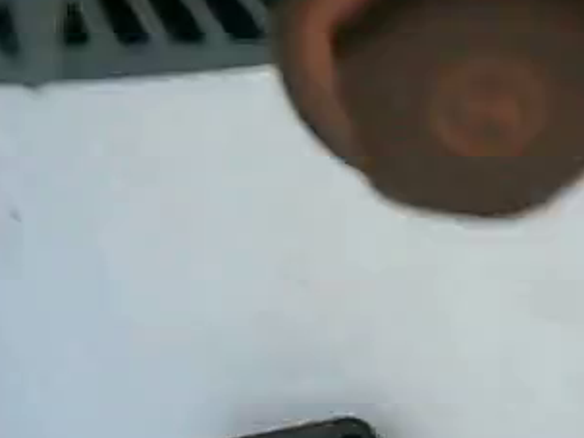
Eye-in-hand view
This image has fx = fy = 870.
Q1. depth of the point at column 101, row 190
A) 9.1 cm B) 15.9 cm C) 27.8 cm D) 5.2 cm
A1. C

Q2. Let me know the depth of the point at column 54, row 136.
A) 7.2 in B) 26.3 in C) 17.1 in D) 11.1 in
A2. D

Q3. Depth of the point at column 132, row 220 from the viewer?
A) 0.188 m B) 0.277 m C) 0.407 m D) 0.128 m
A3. B

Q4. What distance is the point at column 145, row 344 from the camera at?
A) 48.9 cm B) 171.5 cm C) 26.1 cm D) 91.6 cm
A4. C

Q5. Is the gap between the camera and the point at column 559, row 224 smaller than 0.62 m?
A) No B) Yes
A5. B

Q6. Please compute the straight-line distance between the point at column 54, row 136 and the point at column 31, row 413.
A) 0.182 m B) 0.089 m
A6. B

